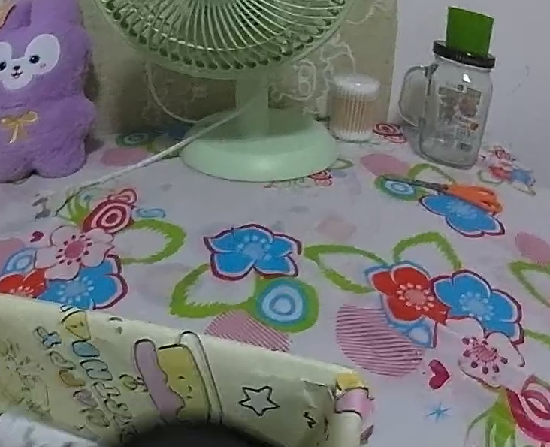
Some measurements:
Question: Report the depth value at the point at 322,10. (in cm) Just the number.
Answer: 35.0

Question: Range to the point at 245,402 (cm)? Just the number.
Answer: 14.8

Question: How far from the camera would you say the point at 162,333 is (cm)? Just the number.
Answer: 15.0

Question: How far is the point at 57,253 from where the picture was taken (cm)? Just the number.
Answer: 35.1

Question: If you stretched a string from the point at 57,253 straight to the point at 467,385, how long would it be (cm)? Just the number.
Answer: 32.1

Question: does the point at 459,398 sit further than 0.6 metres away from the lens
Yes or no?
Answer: No

